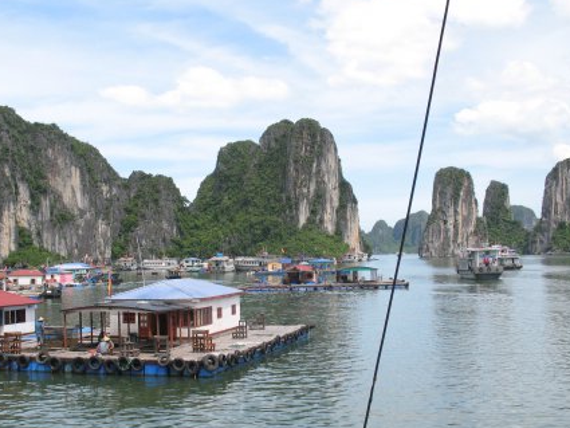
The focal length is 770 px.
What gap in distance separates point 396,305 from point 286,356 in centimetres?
3281

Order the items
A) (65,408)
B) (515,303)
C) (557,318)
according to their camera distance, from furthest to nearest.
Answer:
(515,303)
(557,318)
(65,408)

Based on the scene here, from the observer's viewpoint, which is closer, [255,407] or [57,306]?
[255,407]

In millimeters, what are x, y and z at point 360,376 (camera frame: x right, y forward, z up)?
(3212, 33015, -6962)

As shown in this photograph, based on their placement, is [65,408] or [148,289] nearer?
[65,408]

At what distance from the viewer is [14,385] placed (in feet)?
100

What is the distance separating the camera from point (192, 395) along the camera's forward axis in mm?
28606

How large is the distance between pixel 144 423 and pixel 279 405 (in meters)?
5.04

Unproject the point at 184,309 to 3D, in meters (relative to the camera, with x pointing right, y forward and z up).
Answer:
(-4.70, 35.67, -4.46)

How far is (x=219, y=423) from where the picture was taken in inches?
961

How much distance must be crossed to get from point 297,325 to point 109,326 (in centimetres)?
1708

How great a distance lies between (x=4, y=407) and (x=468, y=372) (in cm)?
1945

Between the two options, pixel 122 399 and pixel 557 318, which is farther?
pixel 557 318

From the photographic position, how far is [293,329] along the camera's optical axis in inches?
1762

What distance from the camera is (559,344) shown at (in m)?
43.1

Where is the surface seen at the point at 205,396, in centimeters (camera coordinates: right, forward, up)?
(-295, 2843, -682)

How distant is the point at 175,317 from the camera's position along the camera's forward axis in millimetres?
36402

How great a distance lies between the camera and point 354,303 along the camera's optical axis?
73.4 m

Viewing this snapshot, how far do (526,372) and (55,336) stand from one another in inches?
882

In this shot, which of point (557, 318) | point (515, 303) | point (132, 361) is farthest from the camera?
point (515, 303)

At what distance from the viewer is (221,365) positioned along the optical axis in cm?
3264

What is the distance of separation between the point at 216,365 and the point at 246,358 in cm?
346

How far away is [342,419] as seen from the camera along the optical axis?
25.0m
